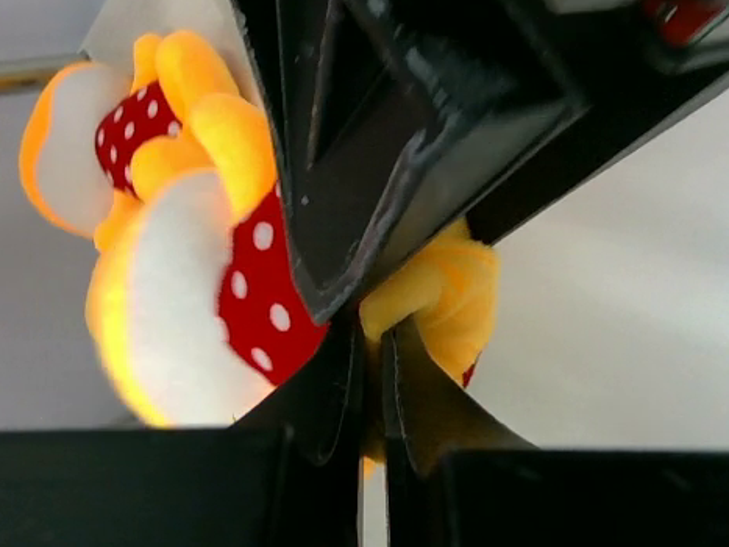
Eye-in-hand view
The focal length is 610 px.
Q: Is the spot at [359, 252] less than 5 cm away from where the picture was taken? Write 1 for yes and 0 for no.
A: 0
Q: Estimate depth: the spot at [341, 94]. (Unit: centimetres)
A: It's about 10 cm away.
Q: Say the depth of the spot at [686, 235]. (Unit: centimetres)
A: That's 28 cm.
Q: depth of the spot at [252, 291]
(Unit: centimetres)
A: I'd say 18 cm.
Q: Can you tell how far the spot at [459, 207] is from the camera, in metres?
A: I'd estimate 0.09 m.
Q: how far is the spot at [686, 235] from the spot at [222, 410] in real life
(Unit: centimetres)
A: Roughly 22 cm in a straight line.
